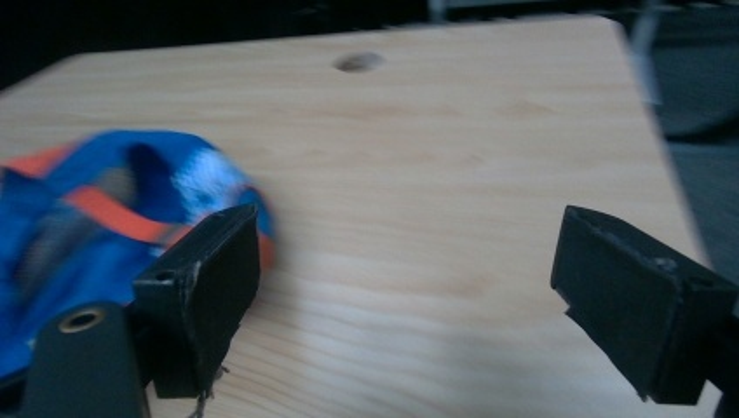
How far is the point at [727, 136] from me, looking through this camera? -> Looks like 1.056 meters.
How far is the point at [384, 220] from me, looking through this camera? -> Looks like 0.231 meters.
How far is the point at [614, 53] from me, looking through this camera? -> Looks like 0.328 meters.
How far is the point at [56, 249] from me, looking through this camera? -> Looks like 0.227 meters.
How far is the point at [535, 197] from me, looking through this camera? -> Looks like 0.222 meters.
